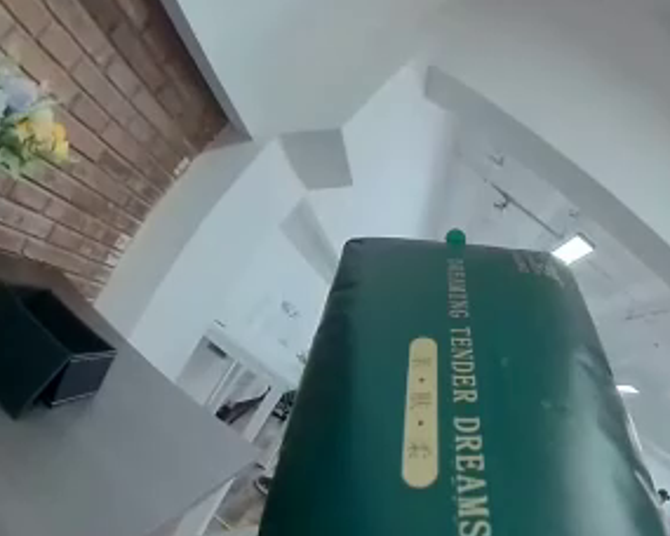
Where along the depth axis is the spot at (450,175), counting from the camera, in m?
3.554 m.
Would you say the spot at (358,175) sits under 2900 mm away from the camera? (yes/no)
Yes.
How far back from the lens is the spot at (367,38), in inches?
50.4 in.
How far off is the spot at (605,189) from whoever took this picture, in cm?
112.0 cm.
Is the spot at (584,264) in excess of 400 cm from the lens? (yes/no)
No.
